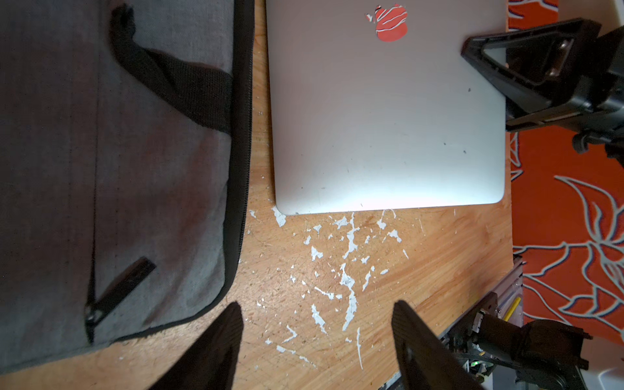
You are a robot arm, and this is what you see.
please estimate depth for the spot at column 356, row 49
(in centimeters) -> 18
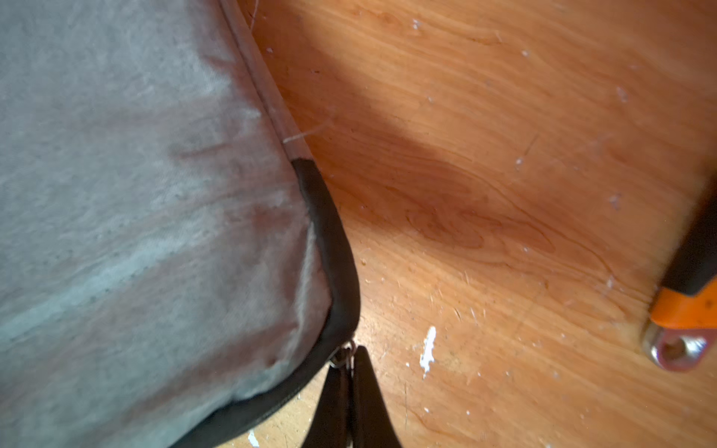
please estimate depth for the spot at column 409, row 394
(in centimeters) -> 16
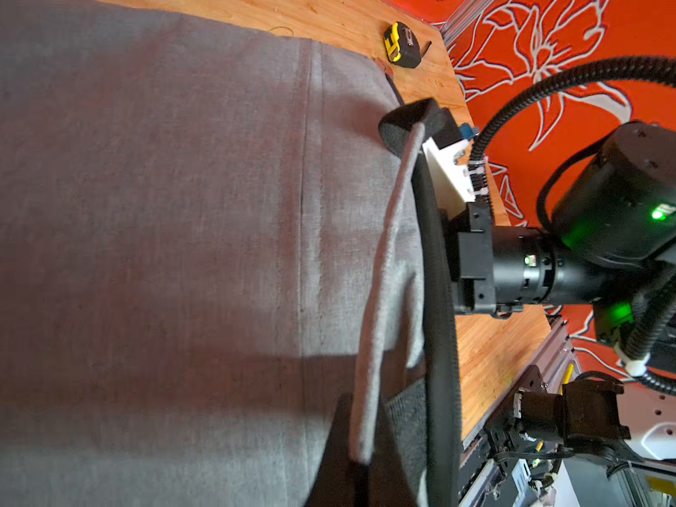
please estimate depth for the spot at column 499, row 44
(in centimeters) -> 66
